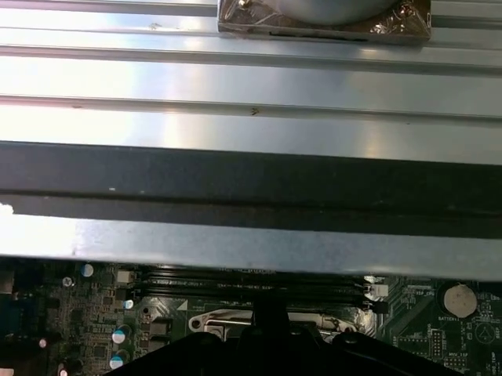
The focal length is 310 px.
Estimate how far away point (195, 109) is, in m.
0.238
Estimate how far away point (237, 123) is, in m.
0.236
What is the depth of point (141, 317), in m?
0.191
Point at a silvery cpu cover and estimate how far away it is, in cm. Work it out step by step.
Location: (389, 21)
Opposite edges: (219, 21), (430, 21)
Apparent size = 430 - 219 = 211 px
Actual size ~ 15.8 cm
Depth = focal length * actual size / apparent size = 310 * 15.8 / 211 = 23.2 cm
